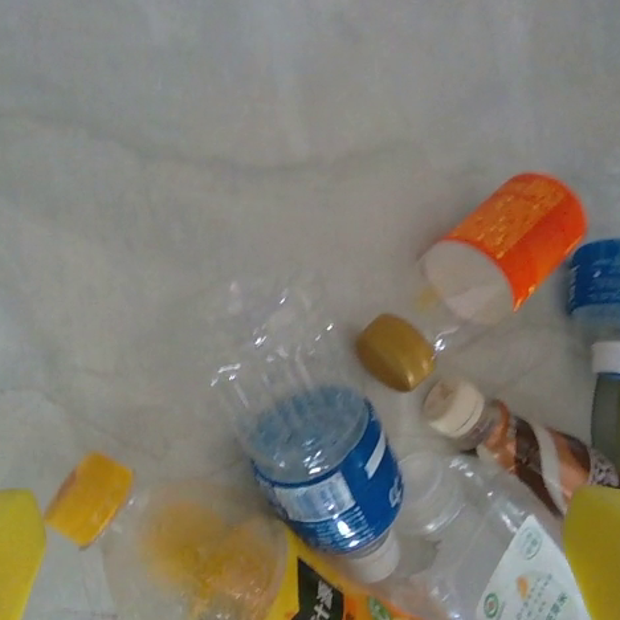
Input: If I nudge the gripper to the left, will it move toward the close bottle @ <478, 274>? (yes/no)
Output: No
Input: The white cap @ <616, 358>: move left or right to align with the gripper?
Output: Left
